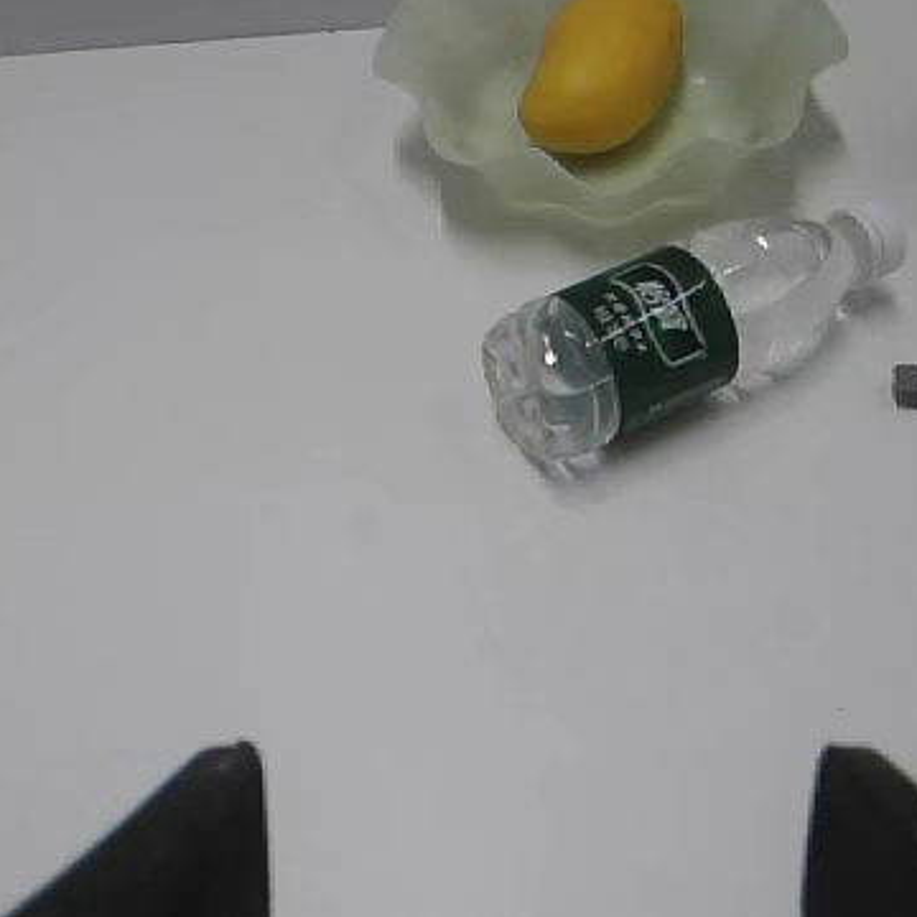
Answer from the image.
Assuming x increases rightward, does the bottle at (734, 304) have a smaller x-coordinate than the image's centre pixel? no
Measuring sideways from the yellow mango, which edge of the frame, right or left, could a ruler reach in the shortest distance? right
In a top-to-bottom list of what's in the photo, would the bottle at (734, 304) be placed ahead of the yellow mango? no
